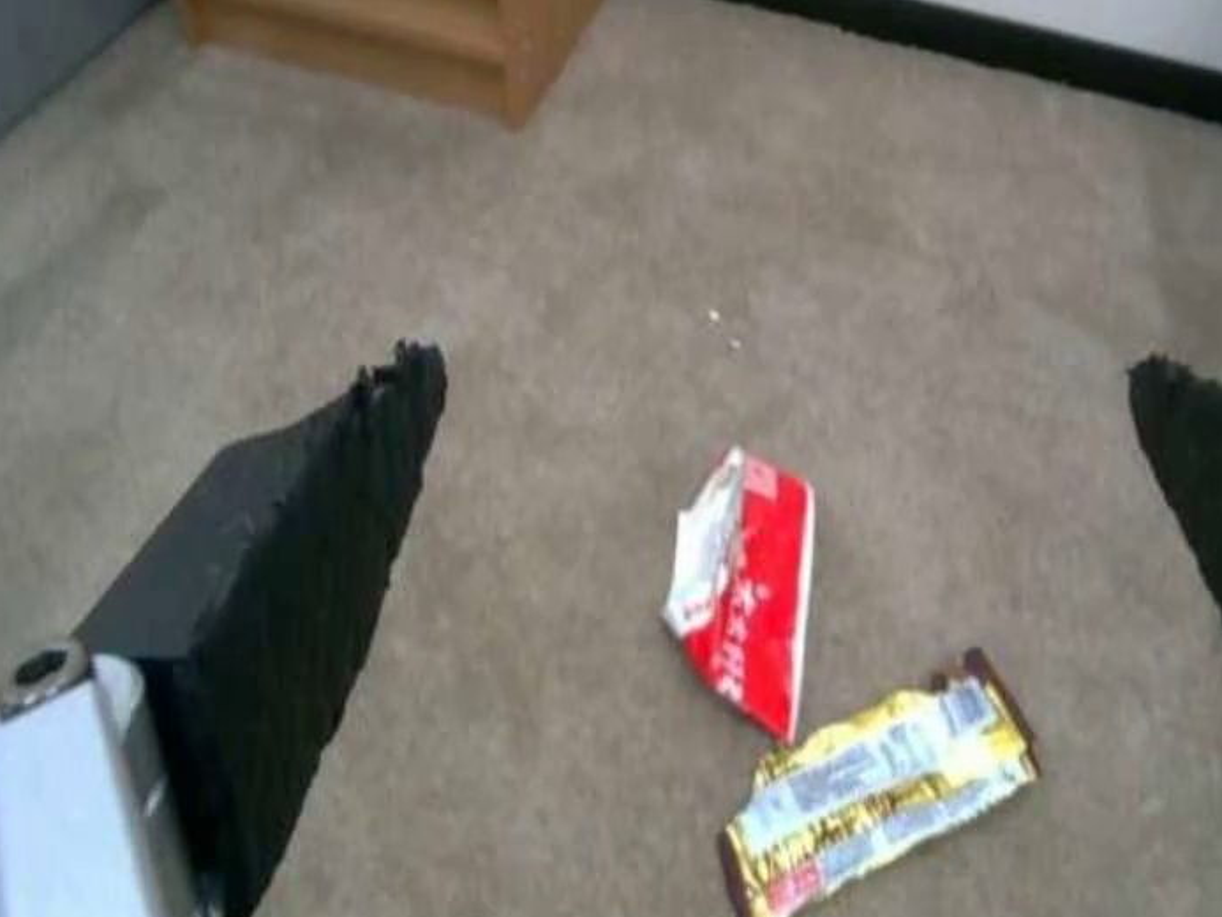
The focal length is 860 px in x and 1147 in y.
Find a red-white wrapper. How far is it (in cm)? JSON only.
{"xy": [743, 589], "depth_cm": 58.5}
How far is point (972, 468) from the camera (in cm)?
69.6
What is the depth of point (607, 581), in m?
0.603
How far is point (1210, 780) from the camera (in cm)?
55.5
